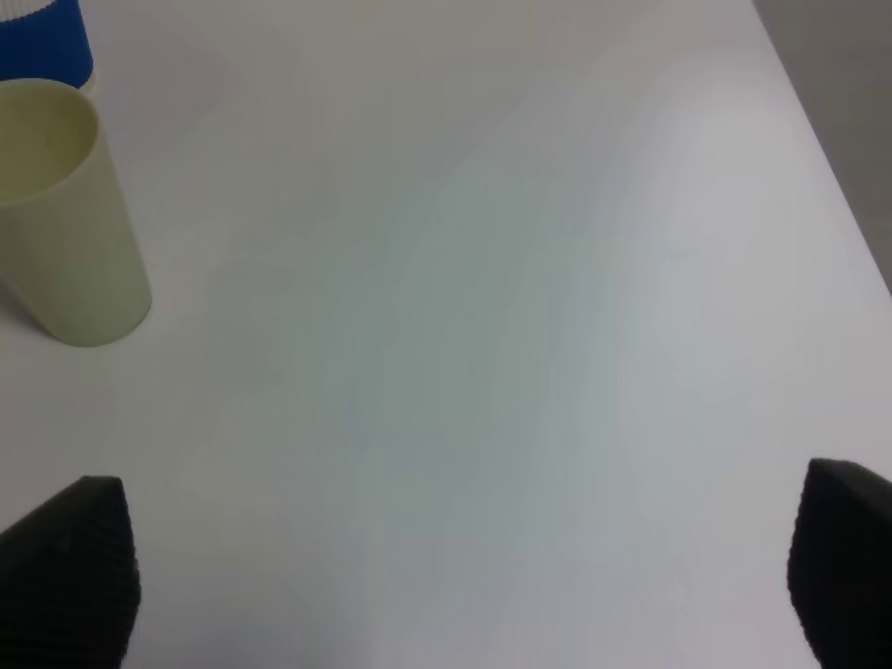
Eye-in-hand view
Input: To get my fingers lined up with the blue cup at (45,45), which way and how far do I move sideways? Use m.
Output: Roughly 0.209 m to the left for the blue cup at (45,45).
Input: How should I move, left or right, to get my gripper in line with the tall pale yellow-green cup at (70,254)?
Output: Should be left.
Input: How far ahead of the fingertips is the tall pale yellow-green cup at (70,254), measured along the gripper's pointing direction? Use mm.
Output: Roughly 230 mm ahead of the tips.
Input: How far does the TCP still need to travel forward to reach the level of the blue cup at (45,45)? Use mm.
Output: Around 365 mm forward.
